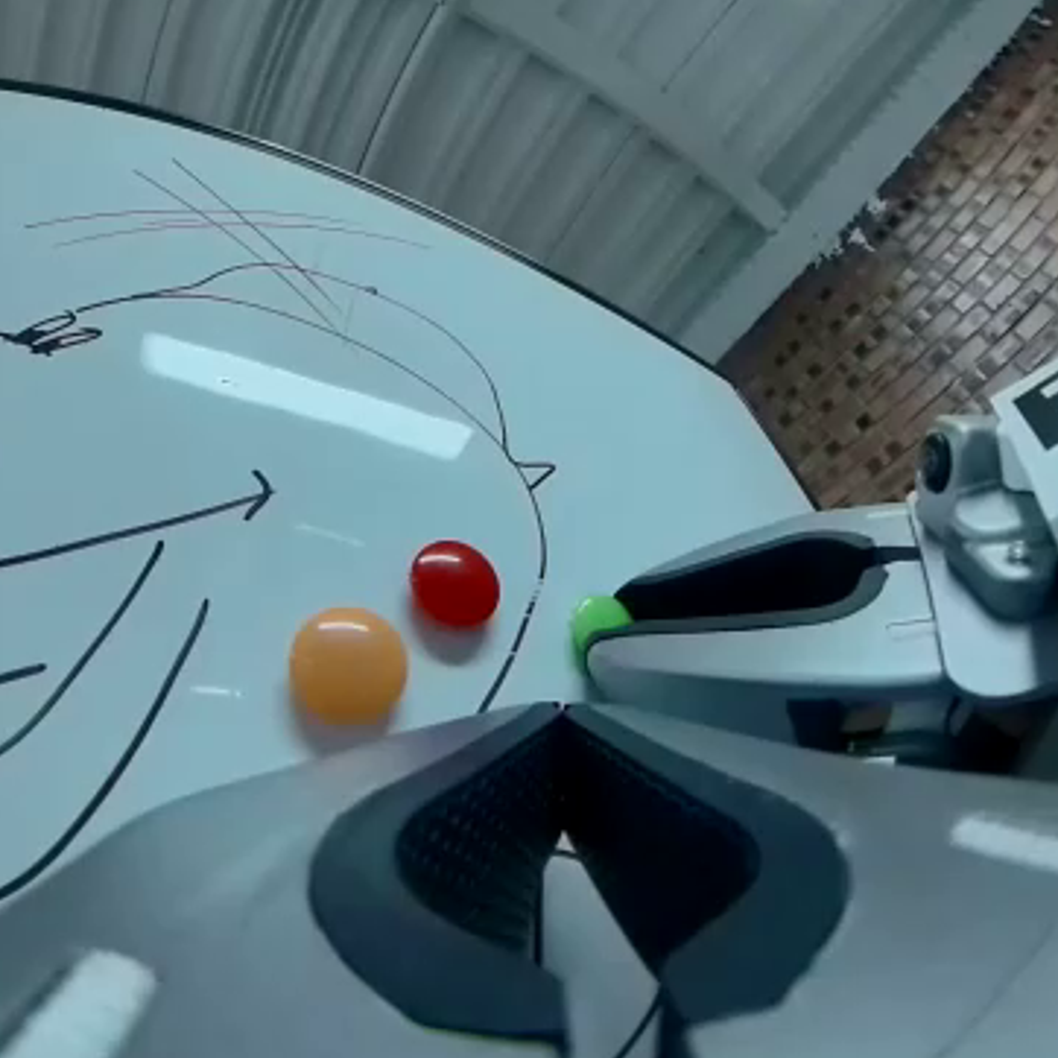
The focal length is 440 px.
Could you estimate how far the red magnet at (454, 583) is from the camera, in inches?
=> approximately 5.0 inches
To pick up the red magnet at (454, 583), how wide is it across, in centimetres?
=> approximately 2.6 centimetres
